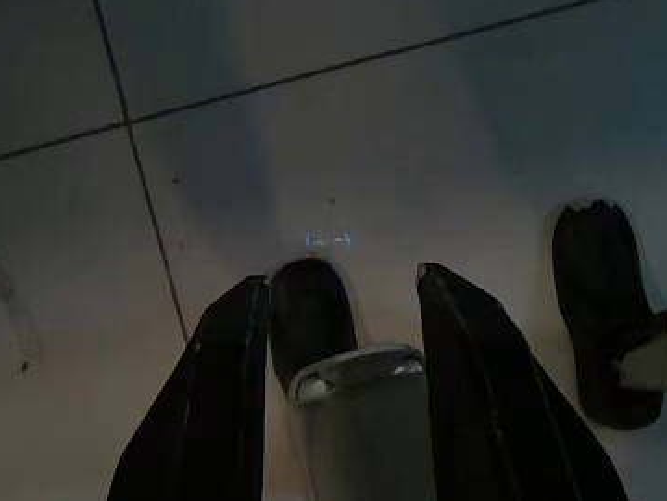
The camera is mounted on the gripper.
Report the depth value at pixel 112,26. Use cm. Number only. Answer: 60.8
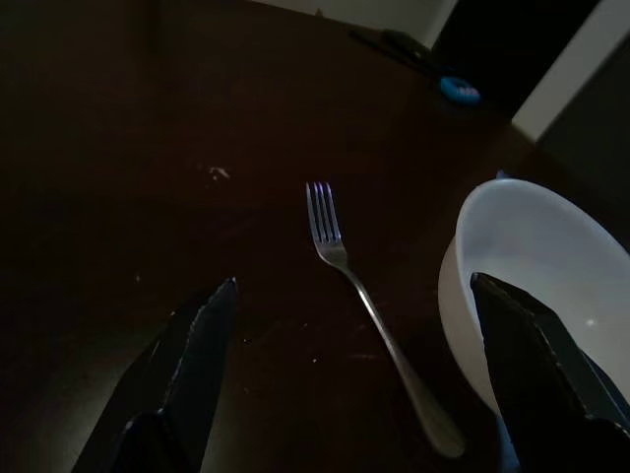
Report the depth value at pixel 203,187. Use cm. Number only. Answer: 28.8
